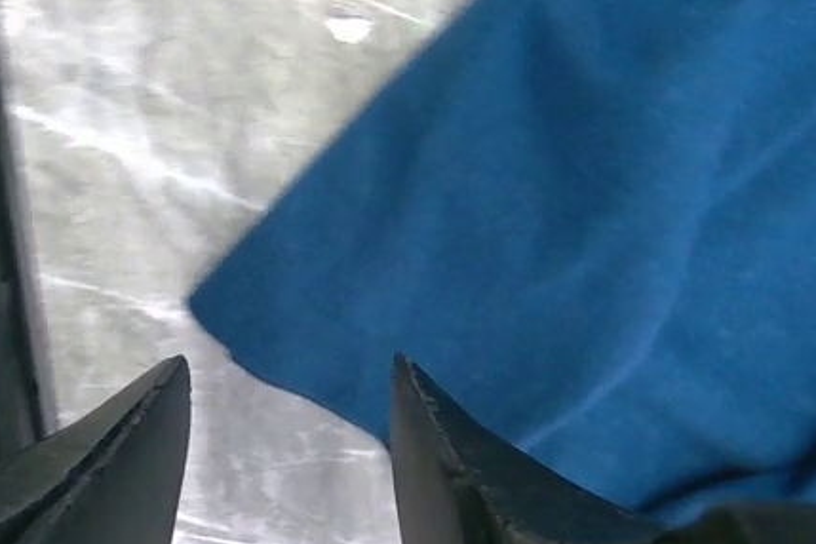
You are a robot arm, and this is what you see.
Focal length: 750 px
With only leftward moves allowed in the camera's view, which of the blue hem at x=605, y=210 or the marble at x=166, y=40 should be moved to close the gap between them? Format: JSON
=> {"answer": "the blue hem"}
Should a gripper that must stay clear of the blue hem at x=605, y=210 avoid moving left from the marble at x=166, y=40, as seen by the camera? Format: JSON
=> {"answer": "no"}
